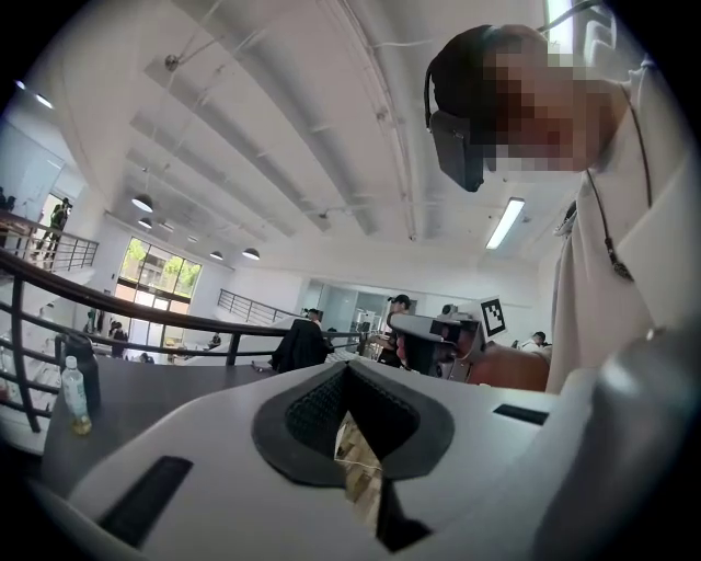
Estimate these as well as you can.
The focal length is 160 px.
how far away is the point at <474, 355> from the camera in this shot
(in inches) roughly 8.3 inches
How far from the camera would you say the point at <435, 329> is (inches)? roughly 9.2 inches
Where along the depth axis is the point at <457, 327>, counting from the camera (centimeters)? roughly 23.2 centimeters
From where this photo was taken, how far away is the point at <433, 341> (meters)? roughly 0.233 meters
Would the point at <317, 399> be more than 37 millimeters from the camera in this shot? yes
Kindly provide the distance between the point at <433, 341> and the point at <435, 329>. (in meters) roughly 0.019 meters
